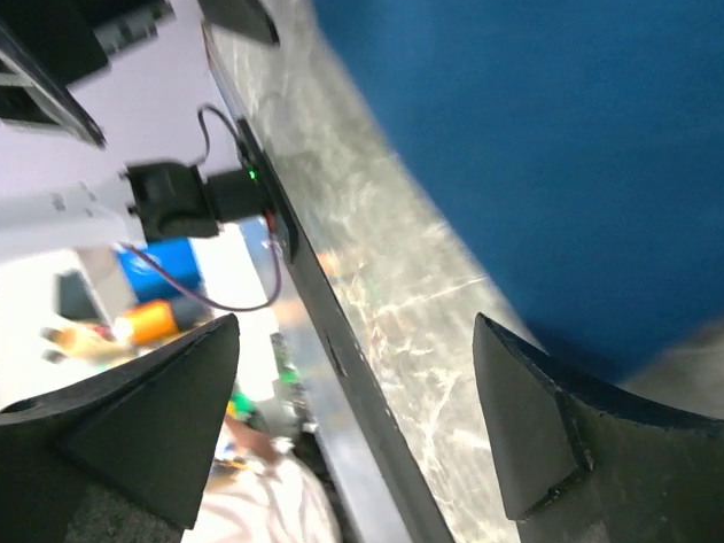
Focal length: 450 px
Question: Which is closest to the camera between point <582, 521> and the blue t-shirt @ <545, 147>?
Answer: point <582, 521>

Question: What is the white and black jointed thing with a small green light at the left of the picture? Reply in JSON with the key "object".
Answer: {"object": "robot arm"}

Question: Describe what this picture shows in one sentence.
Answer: A gripper's two dark fingers are held above a grey, marble-patterned tabletop with a blue cloth on it, while part of a robot arm and a blurry, cluttered background are visible on the left.

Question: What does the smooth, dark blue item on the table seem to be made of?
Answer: It seems to be made of fabric.

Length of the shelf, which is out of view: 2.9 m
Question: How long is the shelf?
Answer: The shelf is 2.9 m long.

